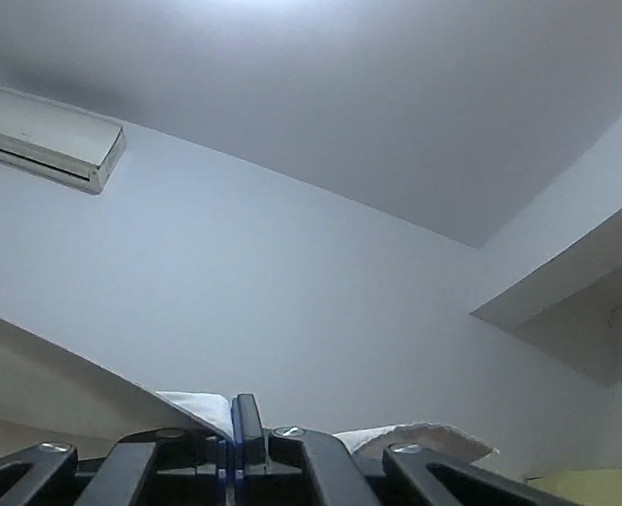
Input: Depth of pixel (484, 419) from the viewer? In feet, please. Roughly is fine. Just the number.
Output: 7
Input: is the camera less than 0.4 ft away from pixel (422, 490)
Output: Yes.
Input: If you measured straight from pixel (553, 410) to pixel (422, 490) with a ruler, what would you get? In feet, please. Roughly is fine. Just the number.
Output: 8
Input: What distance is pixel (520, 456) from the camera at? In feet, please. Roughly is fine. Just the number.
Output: 7
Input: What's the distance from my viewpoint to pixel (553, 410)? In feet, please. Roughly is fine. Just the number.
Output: 7
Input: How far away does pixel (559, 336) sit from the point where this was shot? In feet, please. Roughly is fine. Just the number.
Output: 8
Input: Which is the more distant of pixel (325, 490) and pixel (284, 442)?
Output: pixel (284, 442)
